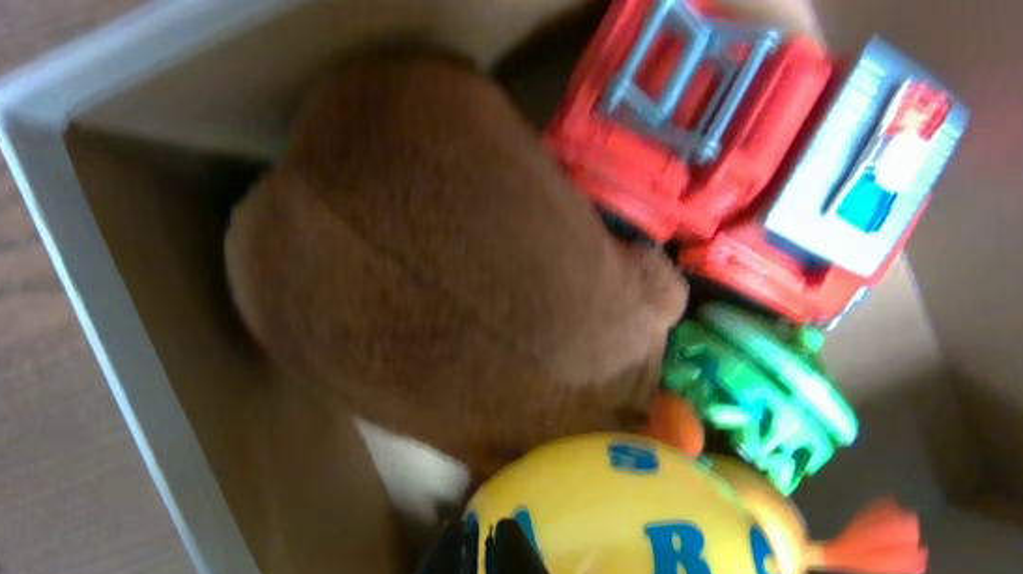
- Someone named the side of the brown plush that the green toy is on and got it wrong. Which side did they name, left or right?
- left
- Suppose this photo were printed on window glass so it reads correctly from indoors. Seen from indoors, is the yellow ball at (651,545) to the left or right of the brown plush?
- right
